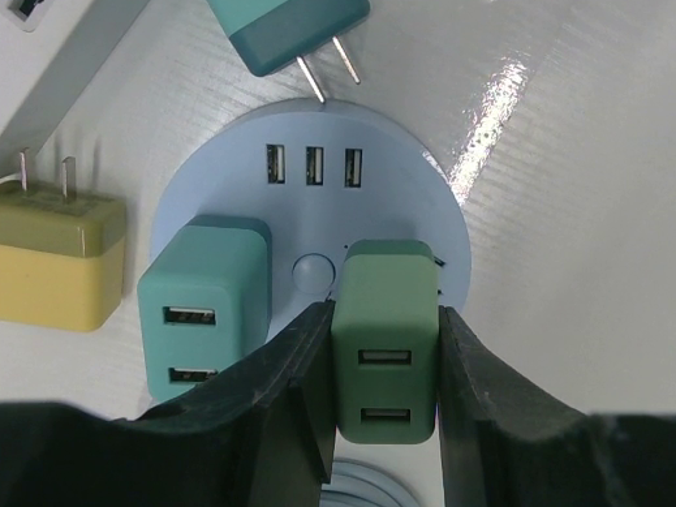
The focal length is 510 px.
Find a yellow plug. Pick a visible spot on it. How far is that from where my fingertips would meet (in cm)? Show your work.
Where the fingertips would meet: pixel (387, 311), depth ~ 15.0 cm
Yellow plug: pixel (51, 239), depth ~ 16.3 cm
Ahead = object depth - fingertip depth = 16.3 - 15.0 = 1.3 cm
Right of the fingertips ~ -10.9 cm
Down from the fingertips ~ -2.2 cm
Straight-line distance = sqrt(ahead**2 + right**2 + down**2) = sqrt(1.3**2 + (-10.9)**2 + (-2.2)**2) = 11.2 cm
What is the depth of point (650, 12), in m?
0.174
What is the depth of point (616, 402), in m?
0.242
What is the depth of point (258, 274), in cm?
14.5
